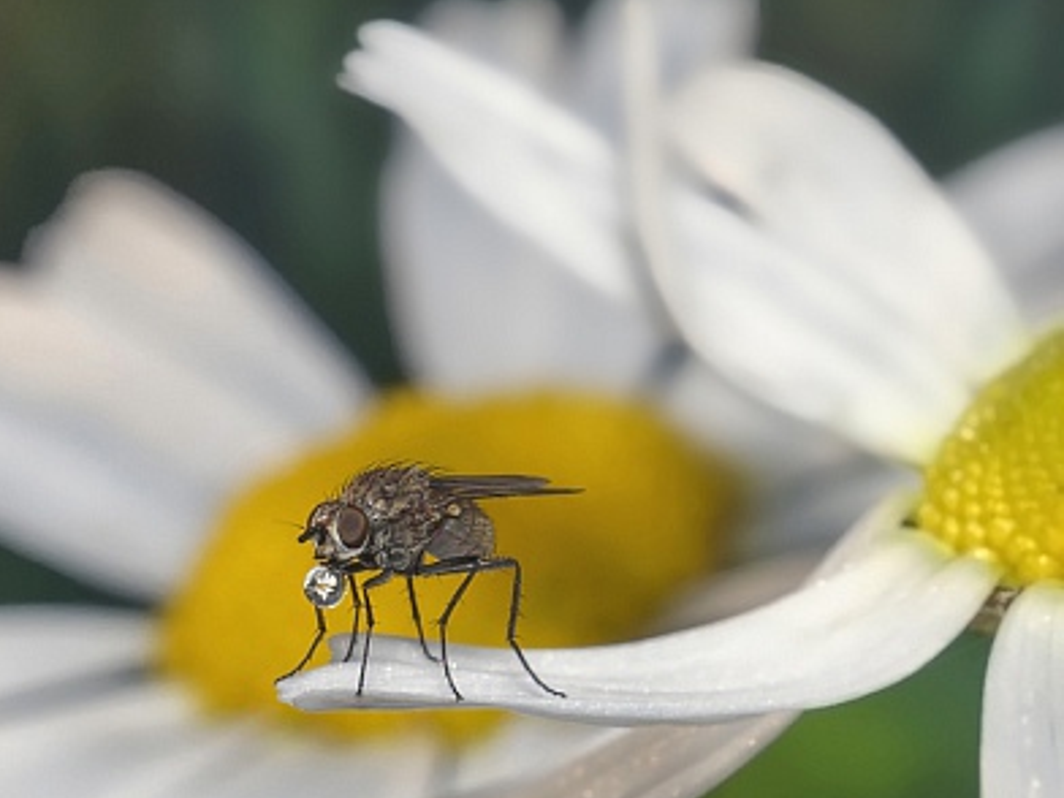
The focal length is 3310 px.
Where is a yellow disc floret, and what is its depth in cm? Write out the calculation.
Pixel: (552, 544)
Opposite edges: (166, 625), (726, 473)
Size in pixels = √((726 - 166)² + (625 - 473)²) = 580 px
Physical size ≈ 1.7 cm
Distance = focal length × physical size / size in pixels = 3310 × 1.7 / 580 = 9.7 cm
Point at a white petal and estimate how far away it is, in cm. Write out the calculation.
Pixel: (704, 660)
Opposite edges: (291, 704), (981, 606)
Size in pixels = √((981 - 291)² + (704 - 606)²) = 697 px
Physical size ≈ 1.6 cm
Distance = focal length × physical size / size in pixels = 3310 × 1.6 / 697 = 7.6 cm
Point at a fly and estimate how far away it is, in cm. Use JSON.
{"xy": [411, 549], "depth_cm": 8.0}
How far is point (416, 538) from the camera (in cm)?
8.0
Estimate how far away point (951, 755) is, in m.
0.116
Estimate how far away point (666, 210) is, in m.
0.093
